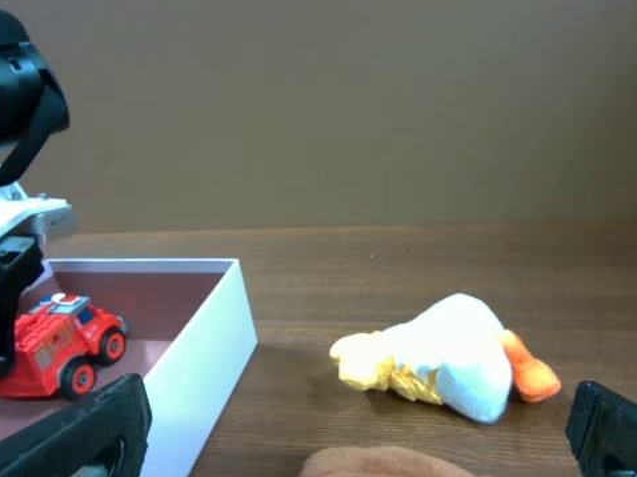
Input: How far left/right must the TCP travel to sit in line with the red toy fire truck?
Options: right 9.4 inches | left 9.4 inches
Output: left 9.4 inches
Input: The red toy fire truck — how far ahead of the fingertips along the approach axis?
Options: 8.2 inches | 17.9 inches
Output: 8.2 inches
